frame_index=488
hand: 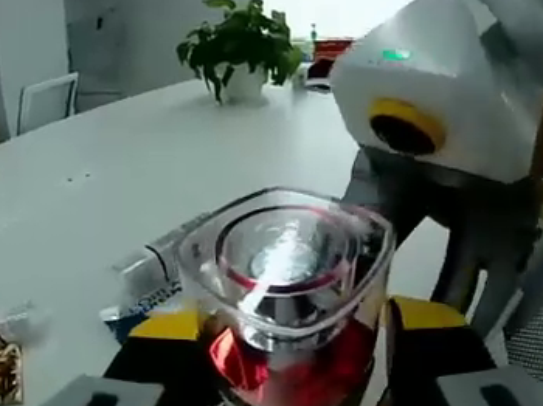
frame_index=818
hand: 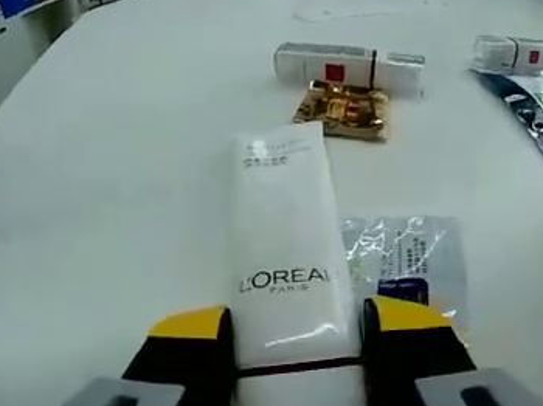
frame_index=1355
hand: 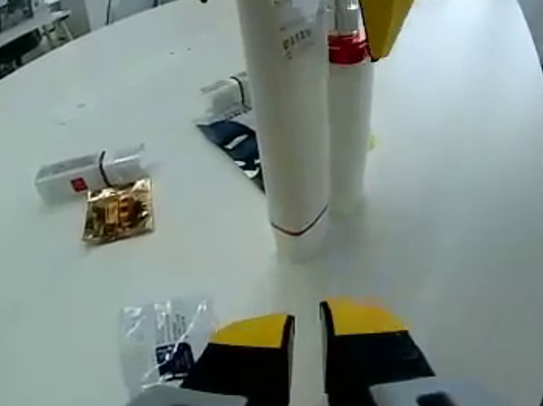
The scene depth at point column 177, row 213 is 258 millimeters.
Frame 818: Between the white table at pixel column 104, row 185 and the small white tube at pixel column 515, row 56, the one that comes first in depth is the white table.
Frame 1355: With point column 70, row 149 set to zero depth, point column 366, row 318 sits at -248 millimeters.
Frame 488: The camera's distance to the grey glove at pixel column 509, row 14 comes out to 61 millimeters.
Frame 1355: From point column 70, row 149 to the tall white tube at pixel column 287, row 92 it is 326 millimeters.
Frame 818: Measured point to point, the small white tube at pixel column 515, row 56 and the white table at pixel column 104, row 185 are 390 millimeters apart.
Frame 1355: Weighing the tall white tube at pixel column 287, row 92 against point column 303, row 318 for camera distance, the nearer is the tall white tube at pixel column 287, row 92.
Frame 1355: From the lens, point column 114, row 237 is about 242 millimeters away.
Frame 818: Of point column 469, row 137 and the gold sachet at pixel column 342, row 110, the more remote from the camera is the gold sachet at pixel column 342, row 110.
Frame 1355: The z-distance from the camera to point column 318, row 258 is 217 millimeters.
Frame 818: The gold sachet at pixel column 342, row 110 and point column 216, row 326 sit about 179 millimeters from each other.
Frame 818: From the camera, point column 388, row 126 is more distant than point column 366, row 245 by 60 millimeters.
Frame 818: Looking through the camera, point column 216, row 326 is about 92 millimeters away.
